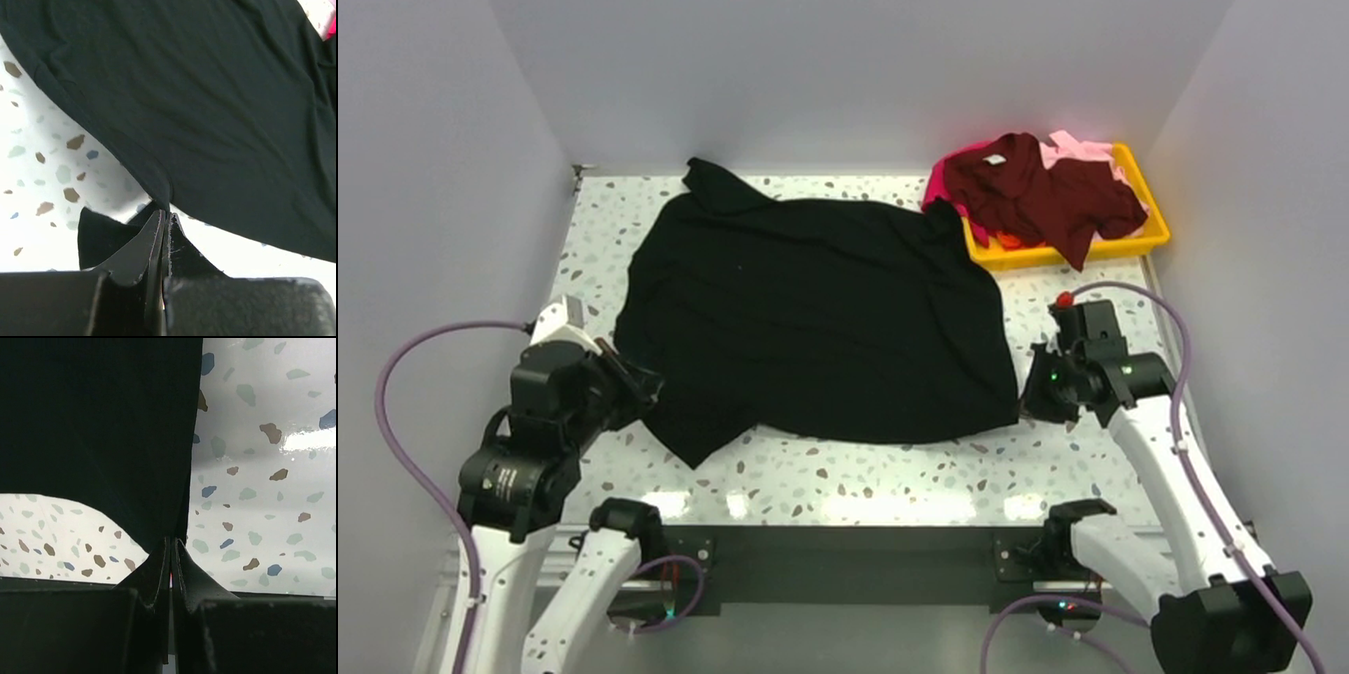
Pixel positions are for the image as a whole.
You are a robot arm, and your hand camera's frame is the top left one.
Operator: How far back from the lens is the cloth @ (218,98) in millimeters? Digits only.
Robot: 451
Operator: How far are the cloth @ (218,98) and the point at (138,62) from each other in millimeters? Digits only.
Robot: 145
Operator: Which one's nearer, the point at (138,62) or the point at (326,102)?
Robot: point at (138,62)
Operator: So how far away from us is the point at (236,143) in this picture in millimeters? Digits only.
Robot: 466
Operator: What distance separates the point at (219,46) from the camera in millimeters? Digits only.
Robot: 455
